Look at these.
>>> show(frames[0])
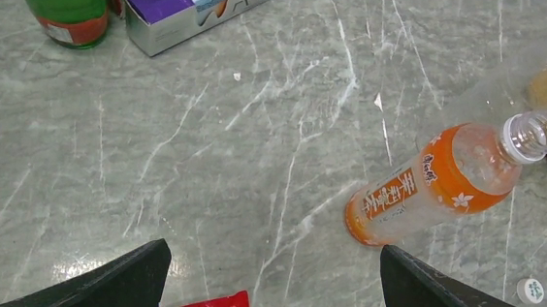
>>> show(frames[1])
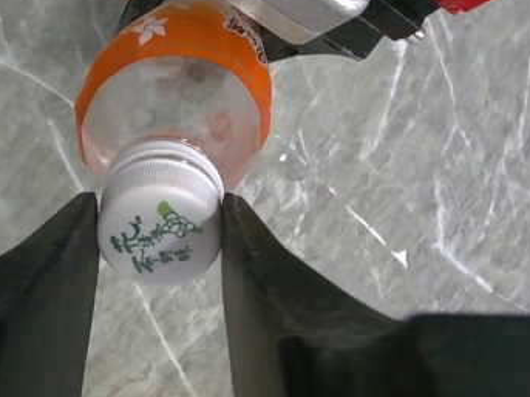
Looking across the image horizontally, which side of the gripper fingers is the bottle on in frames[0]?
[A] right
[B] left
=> [A] right
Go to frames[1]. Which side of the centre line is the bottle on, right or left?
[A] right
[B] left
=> [B] left
